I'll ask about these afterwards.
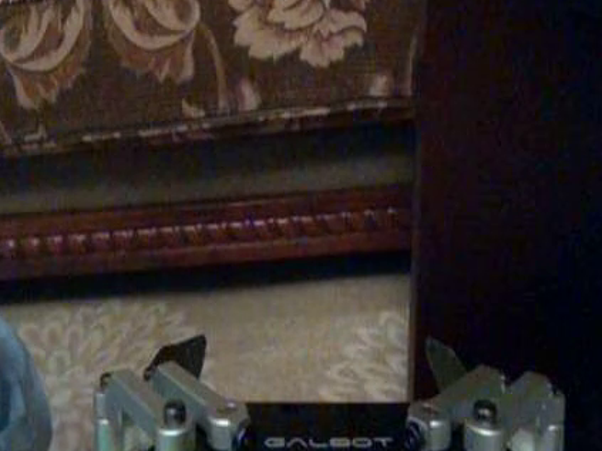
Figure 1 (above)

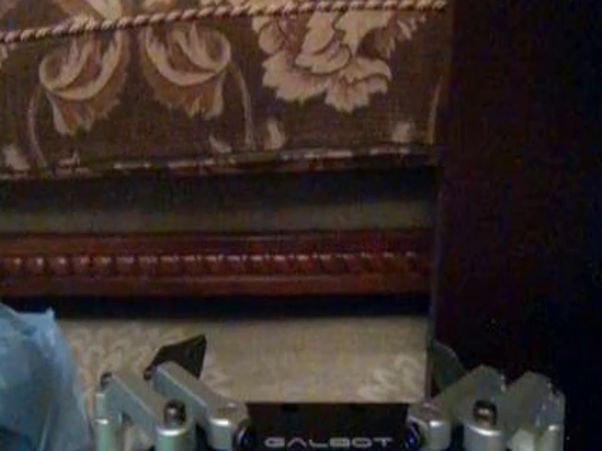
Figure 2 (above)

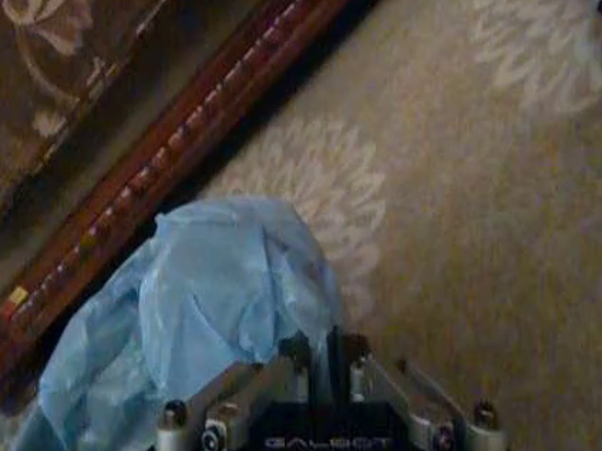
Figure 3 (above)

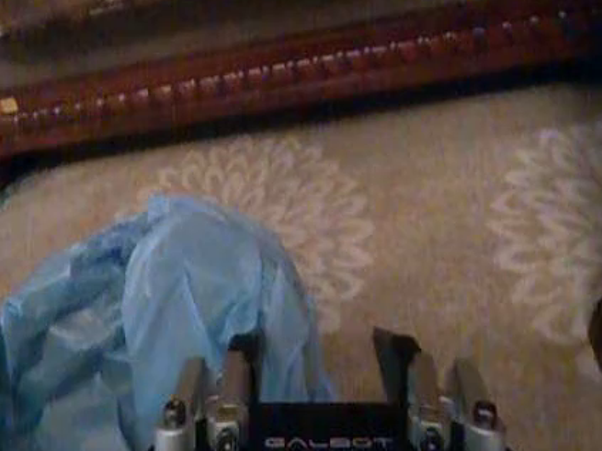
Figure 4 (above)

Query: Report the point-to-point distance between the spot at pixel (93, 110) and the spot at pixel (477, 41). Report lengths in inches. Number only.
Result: 24.4
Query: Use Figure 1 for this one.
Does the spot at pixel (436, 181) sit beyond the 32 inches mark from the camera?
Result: no
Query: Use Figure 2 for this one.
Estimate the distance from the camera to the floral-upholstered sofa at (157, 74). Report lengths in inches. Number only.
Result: 25.8
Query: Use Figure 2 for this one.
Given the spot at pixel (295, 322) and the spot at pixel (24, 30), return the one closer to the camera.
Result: spot at pixel (24, 30)
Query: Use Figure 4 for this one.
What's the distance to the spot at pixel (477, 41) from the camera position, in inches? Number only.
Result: 27.0
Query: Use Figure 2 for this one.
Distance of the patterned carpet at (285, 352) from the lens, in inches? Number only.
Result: 32.1
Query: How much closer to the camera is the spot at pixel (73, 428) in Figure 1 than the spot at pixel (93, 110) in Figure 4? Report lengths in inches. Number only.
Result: 5.3
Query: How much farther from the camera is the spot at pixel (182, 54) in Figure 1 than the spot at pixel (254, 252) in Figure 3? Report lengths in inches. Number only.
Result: 15.2
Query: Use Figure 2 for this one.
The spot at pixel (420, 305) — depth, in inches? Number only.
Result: 36.5
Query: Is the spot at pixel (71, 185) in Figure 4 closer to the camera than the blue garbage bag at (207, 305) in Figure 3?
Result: no
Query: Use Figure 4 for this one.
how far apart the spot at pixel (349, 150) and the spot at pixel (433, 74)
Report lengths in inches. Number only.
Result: 6.3
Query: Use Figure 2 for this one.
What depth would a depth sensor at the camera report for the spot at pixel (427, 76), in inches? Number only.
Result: 26.0
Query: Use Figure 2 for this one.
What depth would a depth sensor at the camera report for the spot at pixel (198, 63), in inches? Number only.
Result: 25.8
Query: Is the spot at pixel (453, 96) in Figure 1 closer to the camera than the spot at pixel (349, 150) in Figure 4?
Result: yes
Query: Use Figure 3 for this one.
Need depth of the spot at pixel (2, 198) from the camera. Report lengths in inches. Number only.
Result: 24.5
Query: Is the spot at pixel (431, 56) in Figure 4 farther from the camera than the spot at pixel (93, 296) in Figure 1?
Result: no
